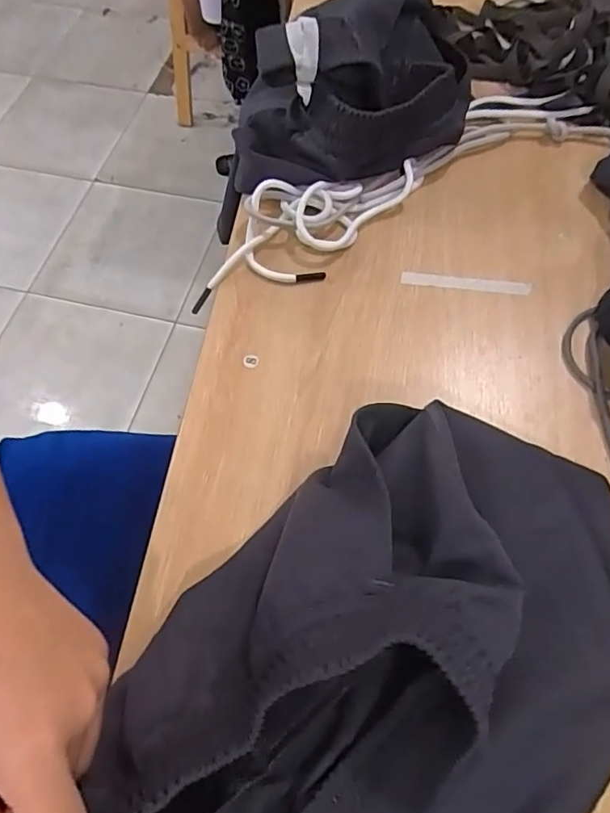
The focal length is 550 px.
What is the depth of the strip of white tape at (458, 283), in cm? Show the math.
Edge pixels: (400, 278), (531, 290)
Physical size ≈ 10.3 cm
Size in pixels = √((531 - 400)² + (290 - 278)²) = 132 px
Distance = focal length × physical size / size in pixels = 550 × 10.3 / 132 = 42.9 cm
